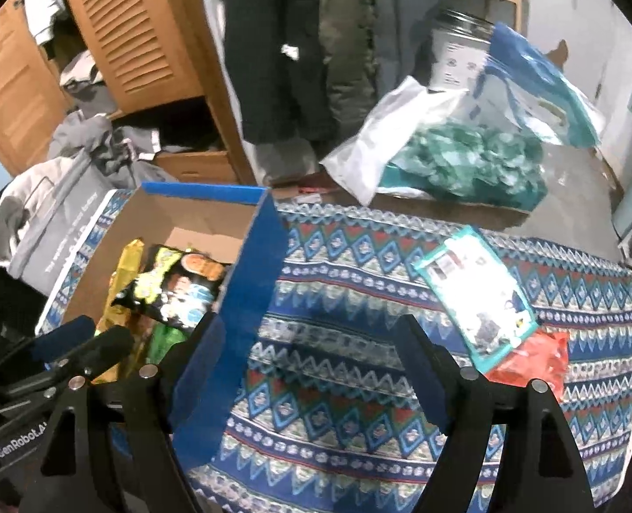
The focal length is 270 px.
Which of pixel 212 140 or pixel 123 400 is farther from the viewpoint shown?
pixel 212 140

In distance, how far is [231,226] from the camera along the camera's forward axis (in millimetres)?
366

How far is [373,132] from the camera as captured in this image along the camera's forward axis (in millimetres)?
435

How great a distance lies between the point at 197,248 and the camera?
0.397 meters

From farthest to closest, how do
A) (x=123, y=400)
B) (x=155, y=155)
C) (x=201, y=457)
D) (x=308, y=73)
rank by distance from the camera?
(x=155, y=155) > (x=308, y=73) > (x=201, y=457) > (x=123, y=400)

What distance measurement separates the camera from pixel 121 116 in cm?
69.4

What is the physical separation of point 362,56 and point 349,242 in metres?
0.315

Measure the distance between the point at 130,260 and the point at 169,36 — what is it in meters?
0.564

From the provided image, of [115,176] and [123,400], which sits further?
[115,176]

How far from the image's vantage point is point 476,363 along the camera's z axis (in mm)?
256

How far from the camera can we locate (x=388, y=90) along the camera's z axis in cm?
41.0

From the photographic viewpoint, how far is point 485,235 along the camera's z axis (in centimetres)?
32.3

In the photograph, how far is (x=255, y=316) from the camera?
0.982 feet

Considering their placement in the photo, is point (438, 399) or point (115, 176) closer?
point (438, 399)

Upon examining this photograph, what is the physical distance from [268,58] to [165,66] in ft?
1.121

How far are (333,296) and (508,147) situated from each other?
371mm

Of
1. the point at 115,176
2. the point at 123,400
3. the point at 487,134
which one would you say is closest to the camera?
the point at 123,400

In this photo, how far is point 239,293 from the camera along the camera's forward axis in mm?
248

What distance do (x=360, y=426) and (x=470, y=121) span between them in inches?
22.67

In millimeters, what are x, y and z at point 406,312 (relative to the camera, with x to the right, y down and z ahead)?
(108, 66, 305)

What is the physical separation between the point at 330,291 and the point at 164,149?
2.998ft

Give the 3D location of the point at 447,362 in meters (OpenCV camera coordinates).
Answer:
(0.044, 0.036, 0.078)

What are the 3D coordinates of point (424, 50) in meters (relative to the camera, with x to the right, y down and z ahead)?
(0.232, -0.431, 0.413)
